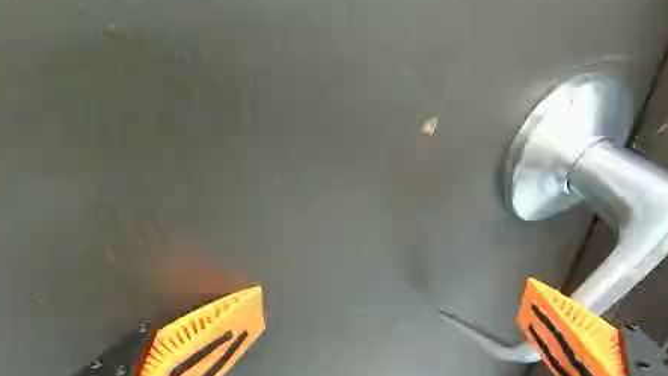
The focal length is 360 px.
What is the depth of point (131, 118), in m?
0.107
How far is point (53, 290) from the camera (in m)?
0.121
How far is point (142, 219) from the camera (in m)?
0.123
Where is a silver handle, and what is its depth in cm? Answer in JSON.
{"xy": [567, 159], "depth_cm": 18.7}
